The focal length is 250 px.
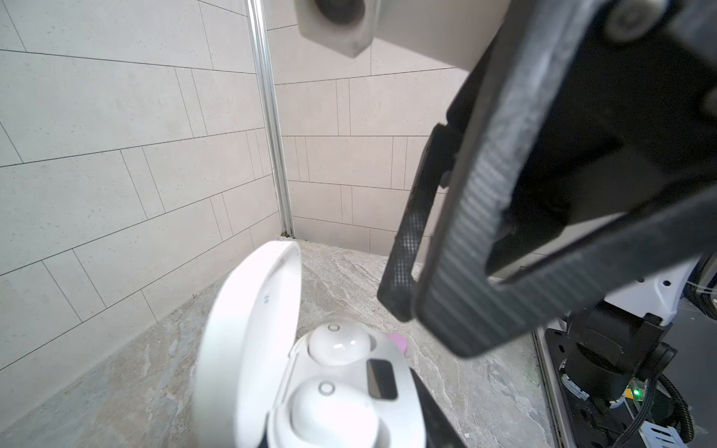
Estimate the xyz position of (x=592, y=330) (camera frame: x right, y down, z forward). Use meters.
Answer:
(0.325, 0.120, 0.333)

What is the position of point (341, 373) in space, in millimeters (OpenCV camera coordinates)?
(-2, 39, 74)

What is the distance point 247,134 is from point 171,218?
0.972 feet

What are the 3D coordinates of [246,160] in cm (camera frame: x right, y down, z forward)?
(-29.4, -19.7, 72.4)

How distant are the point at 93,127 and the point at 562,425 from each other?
0.836m

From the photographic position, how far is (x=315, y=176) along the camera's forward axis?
80.0 cm

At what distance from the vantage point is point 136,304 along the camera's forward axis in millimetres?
525

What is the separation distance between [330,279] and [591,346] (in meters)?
0.486

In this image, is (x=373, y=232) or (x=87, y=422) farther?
(x=373, y=232)

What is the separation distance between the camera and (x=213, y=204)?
0.651m

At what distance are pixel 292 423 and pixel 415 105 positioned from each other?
0.655 meters

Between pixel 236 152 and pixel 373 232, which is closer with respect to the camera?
pixel 236 152

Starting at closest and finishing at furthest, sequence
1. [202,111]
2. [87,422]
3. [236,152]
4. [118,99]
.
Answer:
[87,422], [118,99], [202,111], [236,152]

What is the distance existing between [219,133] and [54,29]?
28.7 cm

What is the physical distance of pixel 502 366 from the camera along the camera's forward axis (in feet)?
1.384

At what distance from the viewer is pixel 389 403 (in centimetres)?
6.6

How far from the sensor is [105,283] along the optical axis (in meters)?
0.470

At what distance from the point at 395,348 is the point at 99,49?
629 millimetres

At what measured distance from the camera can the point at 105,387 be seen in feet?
1.373

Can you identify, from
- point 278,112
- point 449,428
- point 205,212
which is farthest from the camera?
point 278,112

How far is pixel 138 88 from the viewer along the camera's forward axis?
47.0 cm

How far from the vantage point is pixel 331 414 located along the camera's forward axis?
61 millimetres
